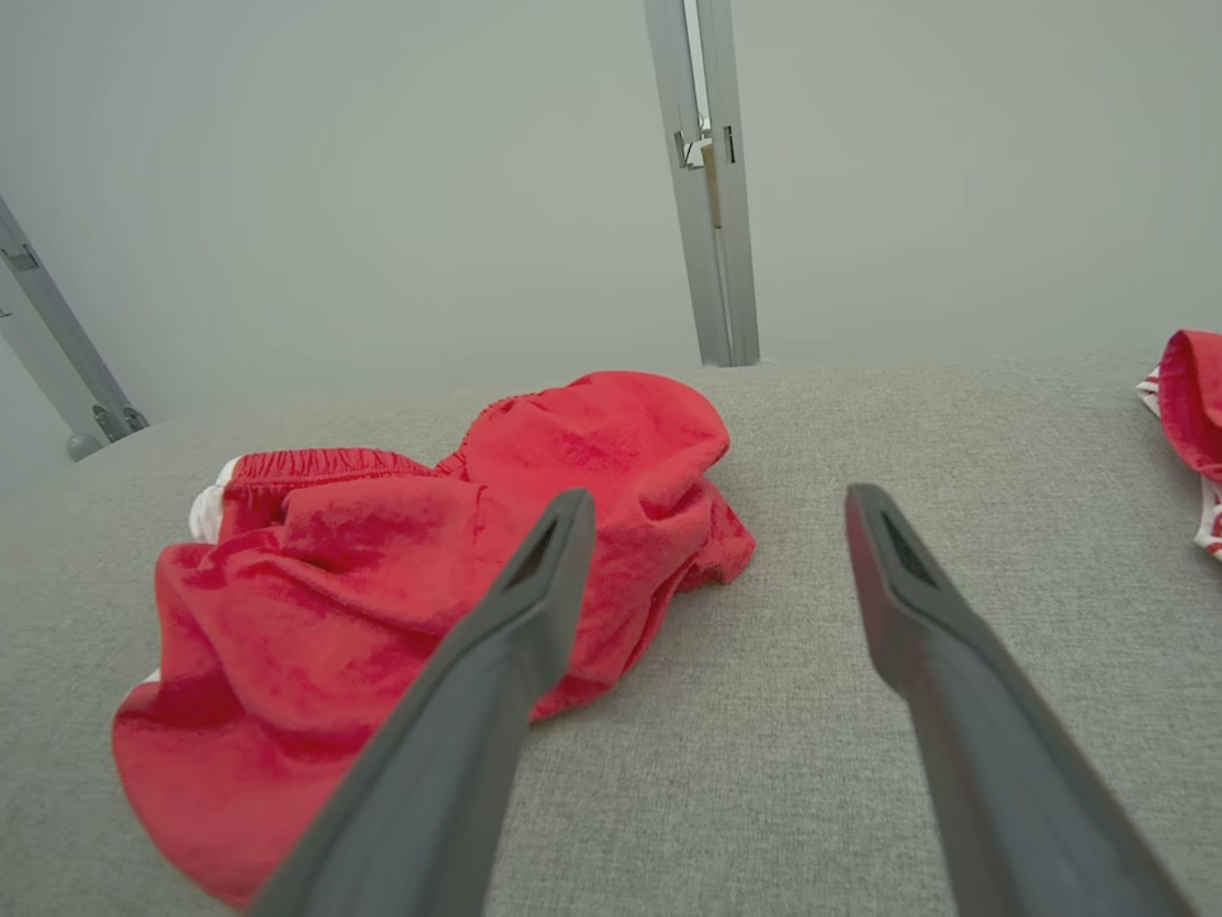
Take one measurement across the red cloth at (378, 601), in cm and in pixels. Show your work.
Actual span ≈ 24.9 cm
Endpoints: (116, 756), (710, 406)
Span in the image = √((710 - 116)² + (756 - 406)²) = 689 px
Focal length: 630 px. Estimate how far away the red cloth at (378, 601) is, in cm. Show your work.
Depth = focal length · actual span / span in the image = 630 · 24.9 / 689 = 22.8 cm
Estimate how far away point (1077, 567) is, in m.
0.244
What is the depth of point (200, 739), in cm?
21.0
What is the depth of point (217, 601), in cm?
22.4
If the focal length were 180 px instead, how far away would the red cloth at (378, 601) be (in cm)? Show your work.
Depth = focal length · actual span / span in the image = 180 · 24.9 / 689 = 6.5 cm
